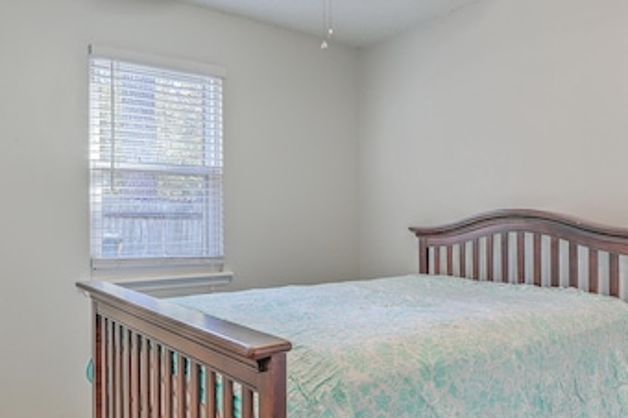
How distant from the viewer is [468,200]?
10.9 feet

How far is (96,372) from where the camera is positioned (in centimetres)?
221

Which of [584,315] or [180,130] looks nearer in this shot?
[584,315]

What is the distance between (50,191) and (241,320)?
1.57 m

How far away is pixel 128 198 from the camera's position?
10.1 ft

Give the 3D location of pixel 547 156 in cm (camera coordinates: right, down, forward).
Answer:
(124, -28, 290)

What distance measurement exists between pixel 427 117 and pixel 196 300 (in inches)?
82.4

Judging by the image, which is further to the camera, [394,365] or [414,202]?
[414,202]

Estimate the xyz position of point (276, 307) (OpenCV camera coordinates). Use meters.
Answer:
(-0.14, 0.38, 2.08)

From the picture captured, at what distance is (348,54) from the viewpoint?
4.10m

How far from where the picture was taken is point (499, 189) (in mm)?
3133

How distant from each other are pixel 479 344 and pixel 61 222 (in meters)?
2.20

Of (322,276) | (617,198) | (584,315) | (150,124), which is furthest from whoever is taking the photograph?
(322,276)

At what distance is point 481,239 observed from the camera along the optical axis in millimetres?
3113

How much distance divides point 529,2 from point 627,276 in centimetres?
155

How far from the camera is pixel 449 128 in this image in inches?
136

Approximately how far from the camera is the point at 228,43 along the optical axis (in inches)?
137

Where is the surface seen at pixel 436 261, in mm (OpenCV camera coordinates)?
(760, 328, 3375)

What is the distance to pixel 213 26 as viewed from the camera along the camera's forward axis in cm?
341

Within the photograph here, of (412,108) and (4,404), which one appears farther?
(412,108)

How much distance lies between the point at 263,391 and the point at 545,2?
266 cm

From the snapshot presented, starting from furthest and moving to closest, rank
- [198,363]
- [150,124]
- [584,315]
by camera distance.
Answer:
[150,124]
[584,315]
[198,363]

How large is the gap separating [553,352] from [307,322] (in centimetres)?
85
